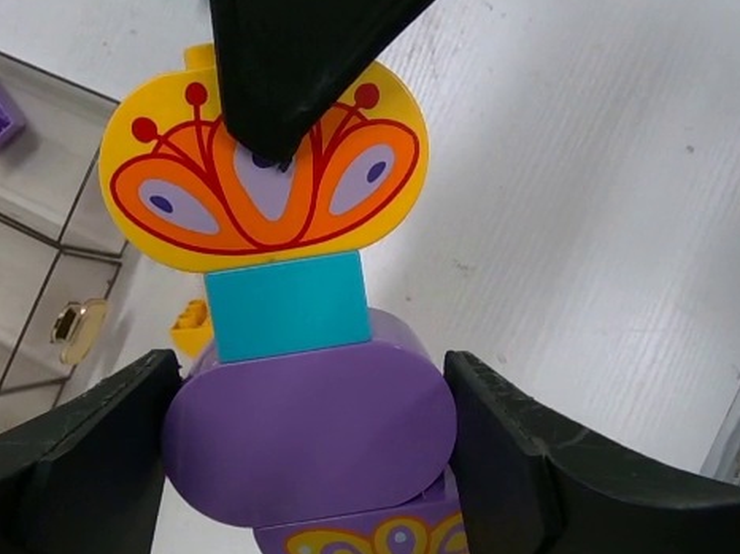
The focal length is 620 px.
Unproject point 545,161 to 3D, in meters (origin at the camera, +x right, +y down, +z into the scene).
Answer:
(0.095, -0.063, 0.346)

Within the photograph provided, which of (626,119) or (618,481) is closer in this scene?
(618,481)

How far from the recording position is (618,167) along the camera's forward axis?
343 mm

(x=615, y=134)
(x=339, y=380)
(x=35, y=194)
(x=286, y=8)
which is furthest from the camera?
(x=35, y=194)

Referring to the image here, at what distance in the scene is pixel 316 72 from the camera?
10.6 cm

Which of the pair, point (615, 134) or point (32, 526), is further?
point (615, 134)

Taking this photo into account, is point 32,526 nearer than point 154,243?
Yes

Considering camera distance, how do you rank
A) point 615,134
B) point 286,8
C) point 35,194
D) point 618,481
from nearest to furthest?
point 618,481, point 286,8, point 615,134, point 35,194

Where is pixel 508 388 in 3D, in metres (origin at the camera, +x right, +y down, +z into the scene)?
(0.026, 0.021, 0.116)

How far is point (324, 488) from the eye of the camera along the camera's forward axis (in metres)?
0.131

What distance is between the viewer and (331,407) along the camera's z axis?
0.417ft

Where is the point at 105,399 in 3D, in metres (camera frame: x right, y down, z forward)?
(-0.047, 0.022, 0.107)

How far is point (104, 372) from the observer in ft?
1.169

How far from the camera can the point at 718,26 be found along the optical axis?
0.345 metres

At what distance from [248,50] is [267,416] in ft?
0.232

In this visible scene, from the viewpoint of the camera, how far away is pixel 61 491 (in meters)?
0.081

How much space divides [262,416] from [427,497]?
0.040m

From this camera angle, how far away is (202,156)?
0.115 metres

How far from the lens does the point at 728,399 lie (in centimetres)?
33.1

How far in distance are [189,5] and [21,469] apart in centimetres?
35.4

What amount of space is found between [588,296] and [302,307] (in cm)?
25.2

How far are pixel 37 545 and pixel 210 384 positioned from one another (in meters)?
0.052

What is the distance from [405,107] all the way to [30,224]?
0.328 m
